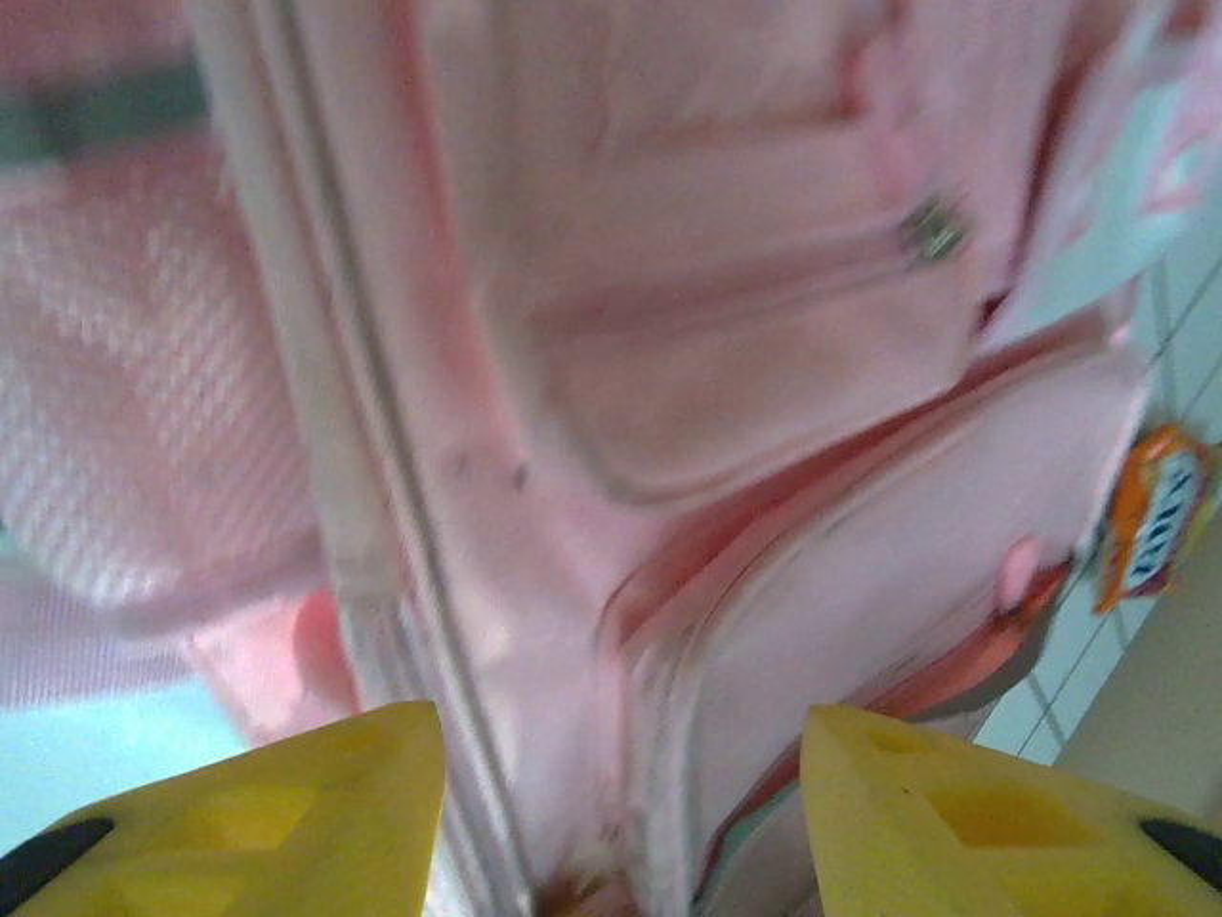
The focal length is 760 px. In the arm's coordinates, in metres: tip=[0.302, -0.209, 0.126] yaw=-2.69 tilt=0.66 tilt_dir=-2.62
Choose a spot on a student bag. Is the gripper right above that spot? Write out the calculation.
Student bag: at (728, 323)
Going straight down, the gripper lands at: (456, 583)
Gap right in the image ≈ 0.051 m
Gap up in the image ≈ 0.038 m
Image right, in the arm's axes = (cos(yaw), sin(yaw)) = (cos(-2.69), sin(-2.69)) = (-0.900, -0.436)
Image up, in the arm's axes = (-sin(yaw), cos(yaw)) = (0.436, -0.900)
Move = gap right · image right + gap up · image up = 0.051 · (-0.900, -0.436) + 0.038 · (0.436, -0.900) = (-0.029, -0.056) m
Goal = tip + move = (0.302, -0.209) + (-0.029, -0.056) = (0.273, -0.265) m
Length of the move = √((-0.029)² + (-0.056)²) = 0.063 m
Lined up (within 0.02 m)? 0.063 ≥ 0.02, so no
